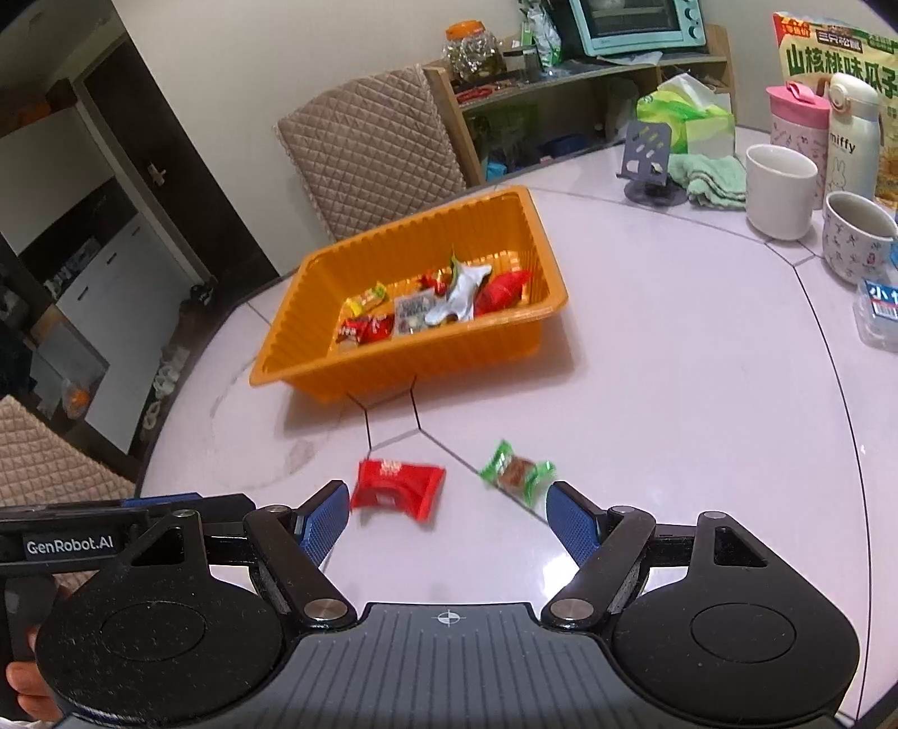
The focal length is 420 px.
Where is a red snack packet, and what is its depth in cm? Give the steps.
Location: (403, 487)
Opposite edges: (357, 480), (435, 495)
Size in pixels = √((435 - 357)² + (495 - 480)²) = 79 px
True size ≈ 5.7 cm
Distance = focal length · true size / size in pixels = 420 · 5.7 / 79 = 30.3 cm
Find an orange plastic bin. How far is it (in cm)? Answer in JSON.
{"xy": [497, 229], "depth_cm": 43.3}
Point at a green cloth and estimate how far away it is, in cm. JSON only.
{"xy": [715, 183], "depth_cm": 37.4}
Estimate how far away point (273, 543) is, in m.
0.076
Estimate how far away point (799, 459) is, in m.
0.207
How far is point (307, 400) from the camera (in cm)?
41.0
